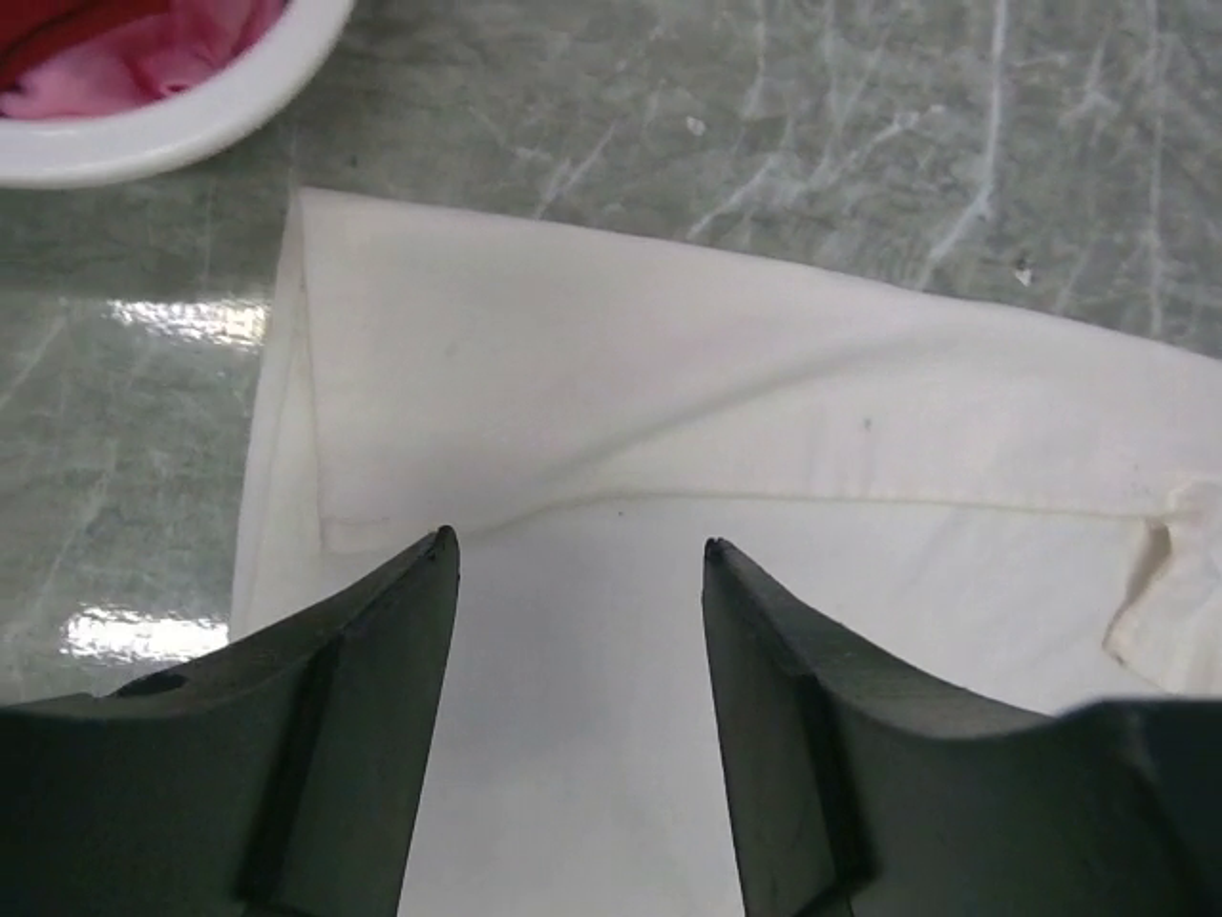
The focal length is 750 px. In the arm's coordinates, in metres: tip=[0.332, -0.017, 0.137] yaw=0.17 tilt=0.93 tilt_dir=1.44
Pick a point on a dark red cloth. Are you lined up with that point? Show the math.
Dark red cloth: pixel (31, 42)
Going straight down, the gripper lands at: (469, 509)
Error right in the image ≈ -0.102 m
Error up in the image ≈ 0.101 m
Image right, in the arm's axes = (cos(yaw), sin(yaw)) = (cos(0.17), sin(0.17)) = (0.986, 0.169)
Image up, in the arm's axes = (-sin(yaw), cos(yaw)) = (-0.169, 0.986)
Move = error right × image right + error up × image up = -0.102 × (0.986, 0.169) + 0.101 × (-0.169, 0.986) = (-0.118, 0.082) m
Goal = tip + move = (0.332, -0.017) + (-0.118, 0.082) = (0.214, 0.065) m
Length of the move = √((-0.118)² + 0.082²) = 0.144 m
Lined up (within 0.02 m)? 0.144 ≥ 0.02, so no
